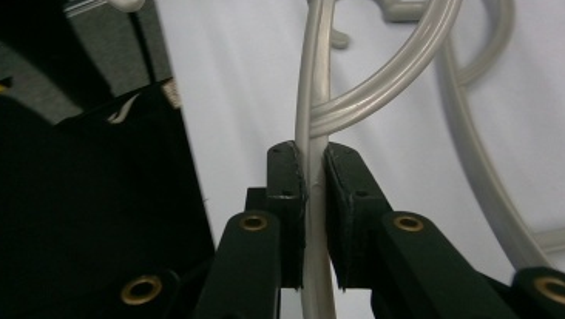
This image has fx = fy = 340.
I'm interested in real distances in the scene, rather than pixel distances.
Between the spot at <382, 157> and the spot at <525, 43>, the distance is 5 inches.
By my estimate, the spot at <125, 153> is 13 inches from the camera.
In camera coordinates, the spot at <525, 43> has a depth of 9 inches.
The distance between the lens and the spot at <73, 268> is 10 inches.
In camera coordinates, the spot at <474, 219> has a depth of 7 inches.
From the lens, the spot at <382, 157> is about 8 inches away.
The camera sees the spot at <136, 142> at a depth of 14 inches.
